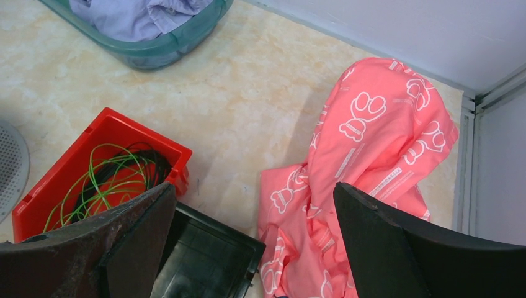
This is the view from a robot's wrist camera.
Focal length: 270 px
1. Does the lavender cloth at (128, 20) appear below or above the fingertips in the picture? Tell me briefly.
In the picture, the lavender cloth at (128, 20) is above the fingertips.
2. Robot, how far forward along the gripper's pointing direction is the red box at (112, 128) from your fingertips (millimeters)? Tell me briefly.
151 mm along the approach axis.
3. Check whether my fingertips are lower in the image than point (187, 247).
No.
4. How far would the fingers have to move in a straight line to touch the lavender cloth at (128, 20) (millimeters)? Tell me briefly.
Distance is 388 mm.
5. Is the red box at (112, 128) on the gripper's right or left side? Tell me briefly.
Left, judging by the image.
